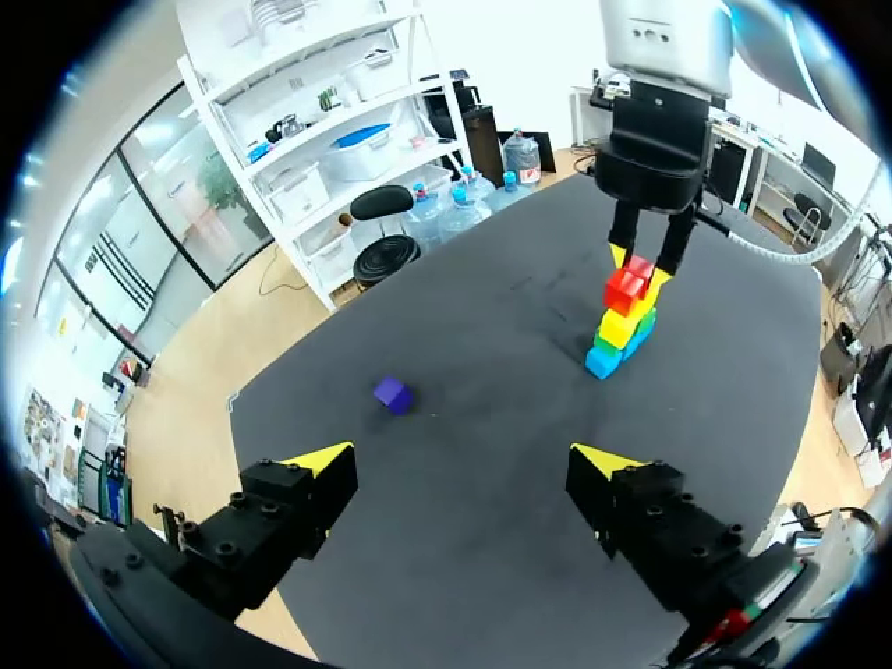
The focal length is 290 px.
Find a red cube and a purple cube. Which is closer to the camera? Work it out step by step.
Red cube: pixel (623, 289), depth ≈ 23.9 cm
Purple cube: pixel (395, 393), depth ≈ 33.2 cm
Compare the depths: 23.9 < 33.2
Closer: red cube
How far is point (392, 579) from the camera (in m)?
0.23
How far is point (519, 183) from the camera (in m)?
1.89
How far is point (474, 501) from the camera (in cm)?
27.0
